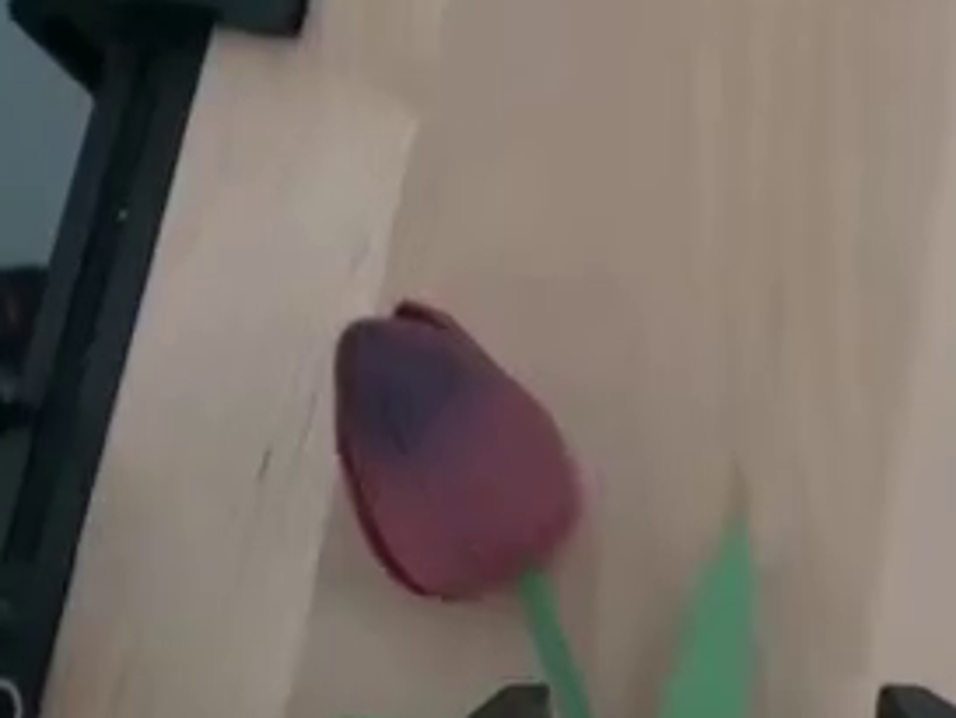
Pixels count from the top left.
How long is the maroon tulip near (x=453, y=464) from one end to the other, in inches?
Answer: roughly 1.7 inches
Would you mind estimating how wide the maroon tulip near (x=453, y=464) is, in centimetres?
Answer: roughly 3.1 centimetres
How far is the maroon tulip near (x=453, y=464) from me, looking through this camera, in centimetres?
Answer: roughly 16.6 centimetres
